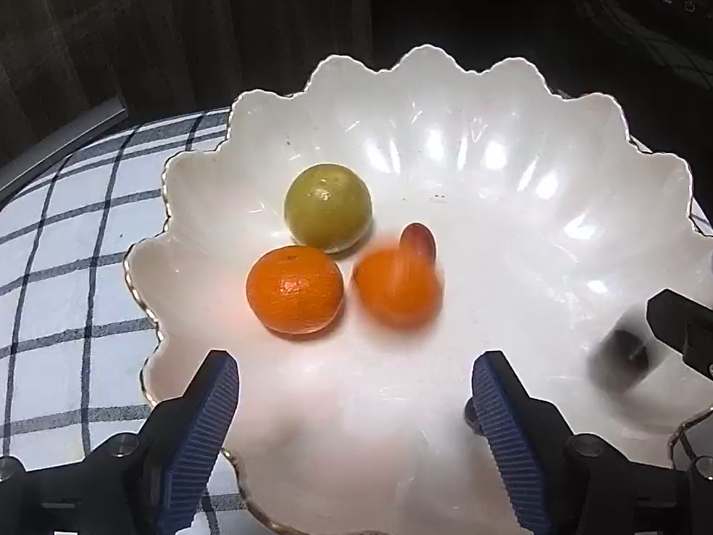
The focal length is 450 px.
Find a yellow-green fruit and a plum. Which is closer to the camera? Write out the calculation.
Yellow-green fruit: pixel (328, 209), depth ≈ 22.5 cm
Plum: pixel (622, 357), depth ≈ 18.8 cm
Compare the depths: 18.8 < 22.5
Closer to the camera: plum
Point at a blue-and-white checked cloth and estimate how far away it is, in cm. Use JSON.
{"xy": [56, 303], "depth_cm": 23.7}
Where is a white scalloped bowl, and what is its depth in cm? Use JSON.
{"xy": [636, 187], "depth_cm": 21.9}
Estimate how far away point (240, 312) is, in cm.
21.6
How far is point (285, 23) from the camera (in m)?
0.596
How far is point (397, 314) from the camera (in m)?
0.191
